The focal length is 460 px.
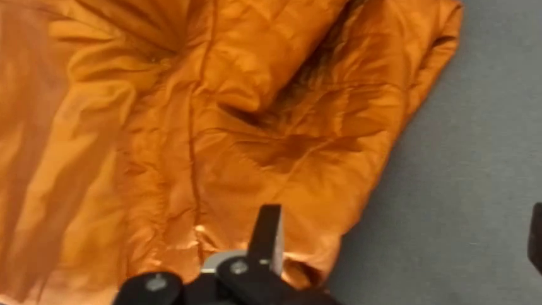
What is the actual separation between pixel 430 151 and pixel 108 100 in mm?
241

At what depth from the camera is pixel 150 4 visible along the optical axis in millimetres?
368

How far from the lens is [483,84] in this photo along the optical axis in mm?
357

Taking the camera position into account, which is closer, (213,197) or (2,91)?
(213,197)

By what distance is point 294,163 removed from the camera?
270 millimetres

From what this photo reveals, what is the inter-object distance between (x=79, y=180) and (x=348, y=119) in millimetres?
183

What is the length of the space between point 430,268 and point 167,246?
186mm

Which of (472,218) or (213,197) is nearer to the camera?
(213,197)

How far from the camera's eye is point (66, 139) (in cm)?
32.7

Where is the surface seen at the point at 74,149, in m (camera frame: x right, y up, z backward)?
(-0.130, 0.002, -0.326)

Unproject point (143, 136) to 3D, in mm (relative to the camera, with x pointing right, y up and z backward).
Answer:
(-78, 10, -298)

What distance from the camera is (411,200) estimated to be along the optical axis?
0.353 m

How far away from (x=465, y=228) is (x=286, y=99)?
0.165 metres

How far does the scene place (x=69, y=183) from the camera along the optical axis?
0.324 m

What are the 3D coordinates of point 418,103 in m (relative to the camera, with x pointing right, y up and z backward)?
(0.119, 0.039, -0.364)

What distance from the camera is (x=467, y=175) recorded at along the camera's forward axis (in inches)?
13.33

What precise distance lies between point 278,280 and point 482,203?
0.268 m

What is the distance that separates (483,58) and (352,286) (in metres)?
0.213

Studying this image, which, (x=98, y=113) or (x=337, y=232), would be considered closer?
(x=337, y=232)

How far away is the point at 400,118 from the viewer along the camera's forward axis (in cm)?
29.9

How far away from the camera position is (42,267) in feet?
1.060
